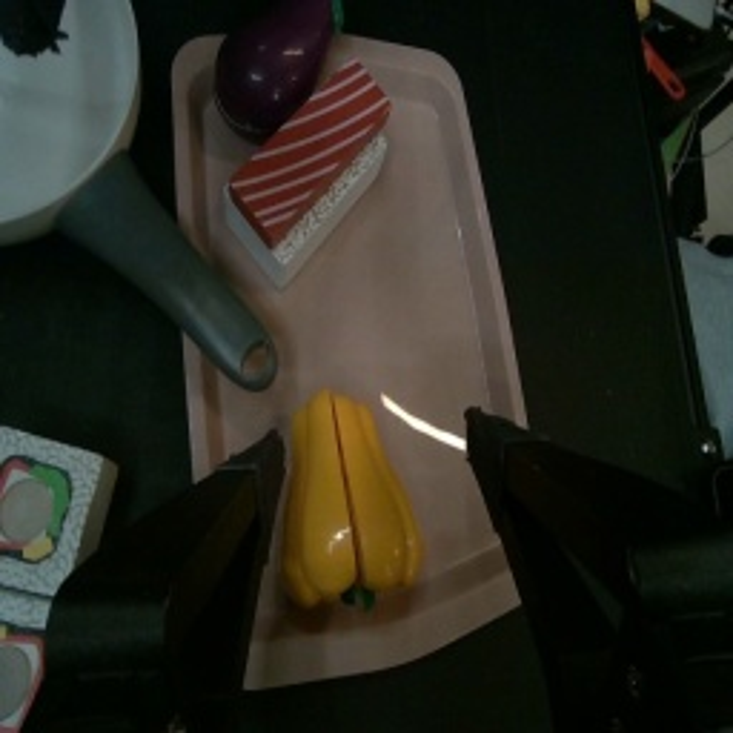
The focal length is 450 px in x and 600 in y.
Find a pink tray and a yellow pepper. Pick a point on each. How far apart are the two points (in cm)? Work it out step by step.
Pink tray: pixel (402, 304), depth ≈ 24.0 cm
Yellow pepper: pixel (350, 519), depth ≈ 16.5 cm
Difference across the image ≈ 7.2 cm
Depth difference = 24.0 - 16.5 = 7.5 cm
Straight-line distance = sqrt(difference across the image^2 + depth difference^2) = sqrt(7.2^2 + 7.5^2) = 10.4 cm
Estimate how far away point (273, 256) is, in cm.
21.0
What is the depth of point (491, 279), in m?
0.249
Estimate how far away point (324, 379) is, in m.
0.222
